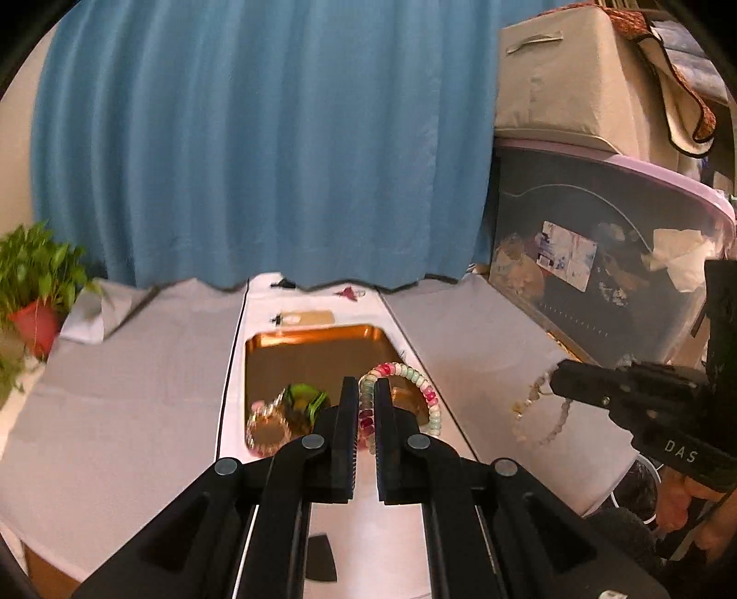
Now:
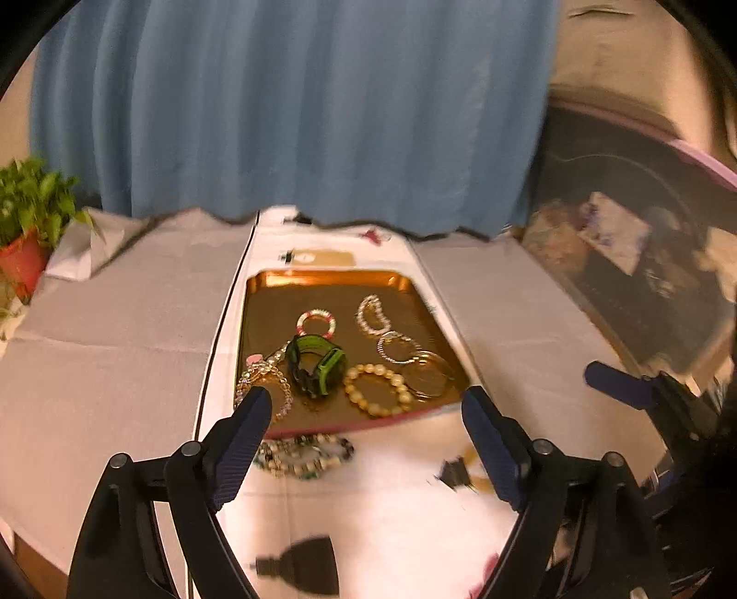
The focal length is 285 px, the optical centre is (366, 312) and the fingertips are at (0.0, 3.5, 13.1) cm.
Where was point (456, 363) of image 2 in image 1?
[422, 394]
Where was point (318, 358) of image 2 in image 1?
[308, 401]
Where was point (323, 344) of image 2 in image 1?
[311, 389]
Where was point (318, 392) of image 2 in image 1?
[310, 428]
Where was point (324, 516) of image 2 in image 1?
[332, 518]
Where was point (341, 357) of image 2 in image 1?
[325, 399]
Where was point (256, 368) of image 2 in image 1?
[260, 413]
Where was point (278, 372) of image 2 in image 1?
[277, 414]
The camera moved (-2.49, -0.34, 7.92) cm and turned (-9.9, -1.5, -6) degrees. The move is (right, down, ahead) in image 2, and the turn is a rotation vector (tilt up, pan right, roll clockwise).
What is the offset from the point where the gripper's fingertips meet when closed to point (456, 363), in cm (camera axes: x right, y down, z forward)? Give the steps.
Same point in image 1: (422, 394)
Lens distortion: too large to triangulate
Depth by eye ≈ 32.6 cm
Right of the camera ≈ 10.9 cm
Down from the camera ≈ 6.0 cm
Offset = (right, down, depth) - fingertips = (10.9, 6.0, 32.6) - (0.0, 3.5, 13.1) = (10.9, 2.5, 19.5) cm
Between the fingers? no
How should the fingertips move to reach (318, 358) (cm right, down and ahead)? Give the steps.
Same point in image 1: (308, 401)
Lens distortion: too large to triangulate
Depth by eye ≈ 30.7 cm
Right of the camera = (x - centre x) × depth / focal length = (318 - 366) × 30.7 / 285 = -5.2 cm
Down from the camera = (y - centre y) × depth / focal length = (358 - 312) × 30.7 / 285 = 5.0 cm
Offset = (right, down, depth) - fingertips = (-5.2, 5.0, 30.7) - (0.0, 3.5, 13.1) = (-5.2, 1.5, 17.6) cm
Between the fingers? no
